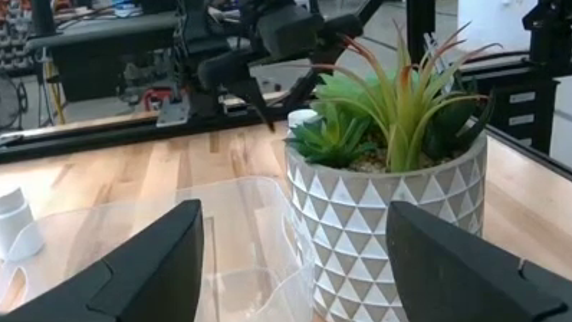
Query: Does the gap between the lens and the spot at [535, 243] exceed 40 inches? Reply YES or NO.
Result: NO
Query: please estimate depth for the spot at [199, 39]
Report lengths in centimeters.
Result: 66.4 centimeters
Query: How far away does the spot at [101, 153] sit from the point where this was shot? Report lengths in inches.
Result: 28.6 inches
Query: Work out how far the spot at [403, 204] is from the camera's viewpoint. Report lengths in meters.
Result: 0.104 meters
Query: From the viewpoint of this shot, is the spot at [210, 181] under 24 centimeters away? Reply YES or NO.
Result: NO
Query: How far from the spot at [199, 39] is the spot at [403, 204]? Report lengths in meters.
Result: 0.609 meters
